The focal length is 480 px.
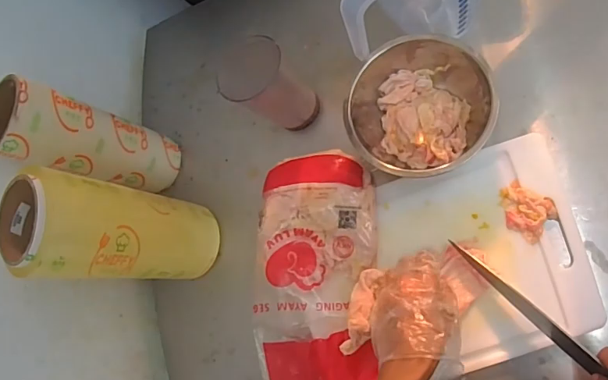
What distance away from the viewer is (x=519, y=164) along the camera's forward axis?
1.737 ft

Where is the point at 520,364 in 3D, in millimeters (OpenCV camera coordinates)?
(249, 202, 489)

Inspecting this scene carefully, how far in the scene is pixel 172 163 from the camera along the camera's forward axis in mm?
723

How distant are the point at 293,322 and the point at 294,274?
5.6 cm

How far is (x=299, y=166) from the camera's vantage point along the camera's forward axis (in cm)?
61.1

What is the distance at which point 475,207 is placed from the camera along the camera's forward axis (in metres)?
0.535

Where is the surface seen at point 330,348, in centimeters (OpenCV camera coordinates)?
(2.8, 19.0, 55.9)

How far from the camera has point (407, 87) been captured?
584mm

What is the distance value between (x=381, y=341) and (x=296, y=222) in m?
0.182

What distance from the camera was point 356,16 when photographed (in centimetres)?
49.4

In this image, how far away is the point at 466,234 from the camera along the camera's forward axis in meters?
0.533

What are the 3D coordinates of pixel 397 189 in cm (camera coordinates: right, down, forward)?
(11.3, 0.0, 57.5)

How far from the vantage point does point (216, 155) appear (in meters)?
0.708

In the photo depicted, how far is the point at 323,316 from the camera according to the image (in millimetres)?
552
